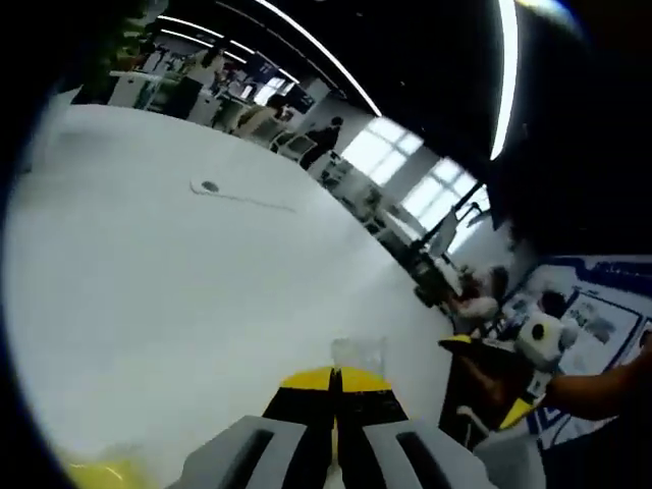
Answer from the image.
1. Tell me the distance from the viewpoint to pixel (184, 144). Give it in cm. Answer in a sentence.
The image puts pixel (184, 144) at a depth of 39.6cm.
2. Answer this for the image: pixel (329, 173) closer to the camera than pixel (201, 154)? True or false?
false
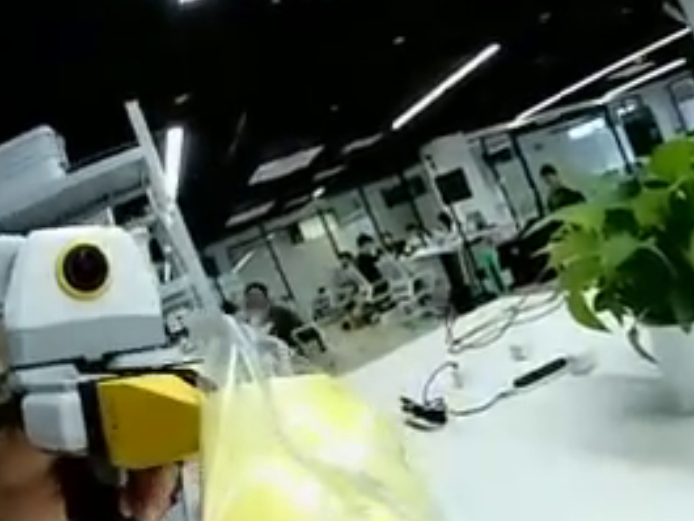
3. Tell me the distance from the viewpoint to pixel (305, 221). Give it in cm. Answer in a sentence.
The image puts pixel (305, 221) at a depth of 609.6cm.
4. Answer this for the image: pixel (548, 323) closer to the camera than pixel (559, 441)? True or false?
false
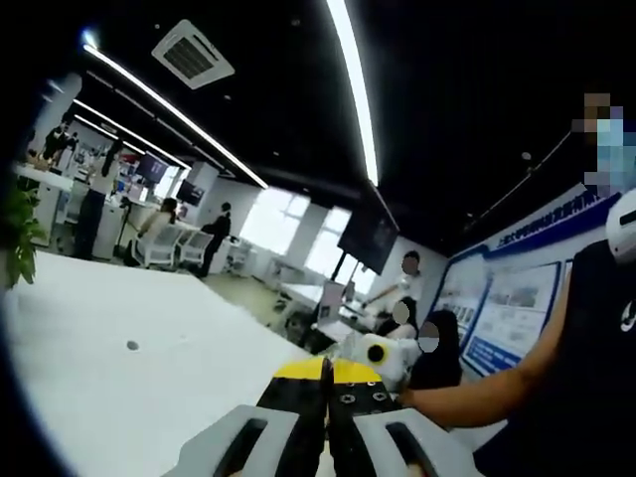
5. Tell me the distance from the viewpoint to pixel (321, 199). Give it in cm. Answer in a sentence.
The image puts pixel (321, 199) at a depth of 480.4cm.
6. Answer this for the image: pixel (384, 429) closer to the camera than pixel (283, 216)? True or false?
true
